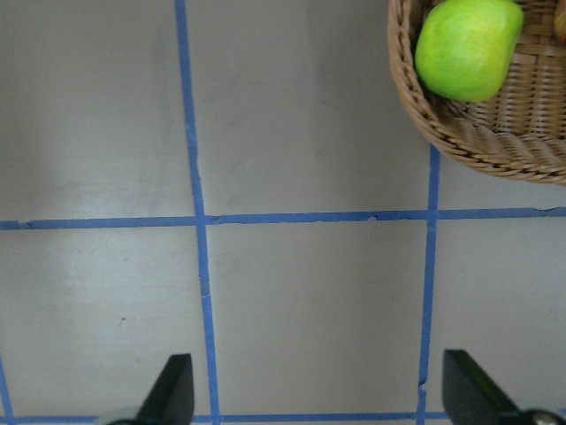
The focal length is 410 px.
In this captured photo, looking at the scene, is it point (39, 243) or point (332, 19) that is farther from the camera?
point (39, 243)

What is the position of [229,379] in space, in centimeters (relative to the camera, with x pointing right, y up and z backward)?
(-6.1, -18.6, -46.0)

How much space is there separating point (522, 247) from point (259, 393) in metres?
0.323

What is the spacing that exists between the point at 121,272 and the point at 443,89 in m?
0.354

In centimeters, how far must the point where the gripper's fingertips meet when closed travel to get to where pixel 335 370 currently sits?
32.0

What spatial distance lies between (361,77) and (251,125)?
0.112 meters

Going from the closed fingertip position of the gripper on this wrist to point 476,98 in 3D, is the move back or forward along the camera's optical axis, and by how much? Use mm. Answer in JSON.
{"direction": "forward", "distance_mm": 163}

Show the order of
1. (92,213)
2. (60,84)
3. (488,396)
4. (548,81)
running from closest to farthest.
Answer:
1. (488,396)
2. (548,81)
3. (60,84)
4. (92,213)

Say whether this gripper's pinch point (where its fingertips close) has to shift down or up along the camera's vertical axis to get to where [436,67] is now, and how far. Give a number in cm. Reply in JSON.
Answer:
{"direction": "up", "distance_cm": 17.0}

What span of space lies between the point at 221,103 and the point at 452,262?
0.283m

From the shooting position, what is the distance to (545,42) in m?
0.359

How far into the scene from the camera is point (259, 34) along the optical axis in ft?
1.232

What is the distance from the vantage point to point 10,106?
1.292 feet

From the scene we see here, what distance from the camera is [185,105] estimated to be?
39.1 centimetres

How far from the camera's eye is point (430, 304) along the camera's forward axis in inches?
17.15

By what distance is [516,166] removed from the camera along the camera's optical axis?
1.072ft

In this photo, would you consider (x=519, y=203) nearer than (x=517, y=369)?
Yes

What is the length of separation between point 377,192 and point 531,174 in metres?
0.133

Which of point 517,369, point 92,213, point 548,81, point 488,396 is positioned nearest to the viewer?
point 488,396

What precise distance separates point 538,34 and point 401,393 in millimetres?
385

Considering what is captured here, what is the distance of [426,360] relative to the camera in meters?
0.451

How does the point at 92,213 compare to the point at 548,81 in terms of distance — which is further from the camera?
the point at 92,213

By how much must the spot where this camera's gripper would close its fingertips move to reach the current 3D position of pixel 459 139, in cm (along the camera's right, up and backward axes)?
(12.7, 11.7, -16.4)

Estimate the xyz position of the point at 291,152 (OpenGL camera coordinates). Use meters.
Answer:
(0.007, 0.060, -0.400)

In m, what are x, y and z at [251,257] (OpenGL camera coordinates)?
(-0.034, -0.045, -0.426)

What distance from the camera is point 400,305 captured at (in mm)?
437

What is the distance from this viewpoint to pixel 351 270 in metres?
0.428
